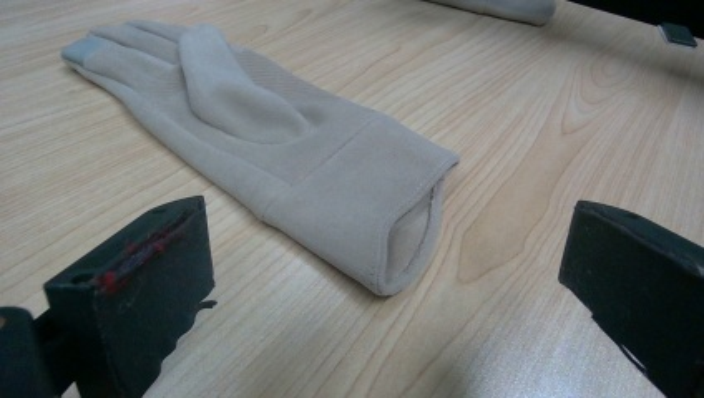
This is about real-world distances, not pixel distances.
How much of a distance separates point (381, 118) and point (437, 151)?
1.44 inches

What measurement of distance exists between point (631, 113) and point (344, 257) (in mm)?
217

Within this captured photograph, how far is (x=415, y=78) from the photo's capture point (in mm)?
238

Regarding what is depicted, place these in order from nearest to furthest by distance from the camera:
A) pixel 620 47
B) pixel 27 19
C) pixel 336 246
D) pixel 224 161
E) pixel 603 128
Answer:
pixel 336 246
pixel 224 161
pixel 603 128
pixel 27 19
pixel 620 47

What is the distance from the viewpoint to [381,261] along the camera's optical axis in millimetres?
133

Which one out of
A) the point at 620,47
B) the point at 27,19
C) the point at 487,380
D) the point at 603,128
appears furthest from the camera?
the point at 620,47

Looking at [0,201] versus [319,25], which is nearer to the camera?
[0,201]

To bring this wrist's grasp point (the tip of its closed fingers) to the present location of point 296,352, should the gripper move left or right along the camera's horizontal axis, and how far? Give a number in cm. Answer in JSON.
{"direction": "left", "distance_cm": 2.7}

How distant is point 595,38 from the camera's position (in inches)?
11.99

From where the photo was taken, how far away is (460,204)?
0.16 m

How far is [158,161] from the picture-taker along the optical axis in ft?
0.56

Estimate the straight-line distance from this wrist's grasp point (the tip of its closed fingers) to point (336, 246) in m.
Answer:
0.03

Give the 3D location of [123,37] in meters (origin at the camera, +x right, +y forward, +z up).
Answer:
(-0.139, 0.217, 0.098)

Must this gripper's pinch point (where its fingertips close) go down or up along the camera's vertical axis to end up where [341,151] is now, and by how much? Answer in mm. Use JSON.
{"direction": "up", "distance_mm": 31}

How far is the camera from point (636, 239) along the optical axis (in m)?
0.07

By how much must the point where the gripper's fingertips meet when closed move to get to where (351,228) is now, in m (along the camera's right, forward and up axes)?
(-0.010, 0.030, -0.004)

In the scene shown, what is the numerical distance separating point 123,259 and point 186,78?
154mm

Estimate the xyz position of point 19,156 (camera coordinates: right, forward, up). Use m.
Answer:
(-0.155, 0.166, 0.020)

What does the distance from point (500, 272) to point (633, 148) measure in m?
0.13

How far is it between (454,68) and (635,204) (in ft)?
0.46

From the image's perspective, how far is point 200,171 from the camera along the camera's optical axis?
167 mm

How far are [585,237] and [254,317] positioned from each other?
0.329 ft

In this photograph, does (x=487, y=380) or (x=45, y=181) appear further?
(x=45, y=181)

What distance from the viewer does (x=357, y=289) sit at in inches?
5.17

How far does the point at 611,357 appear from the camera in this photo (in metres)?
0.12

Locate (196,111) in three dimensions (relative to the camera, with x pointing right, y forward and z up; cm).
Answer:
(-8.2, 18.9, 4.6)

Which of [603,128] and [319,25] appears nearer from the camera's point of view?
[603,128]
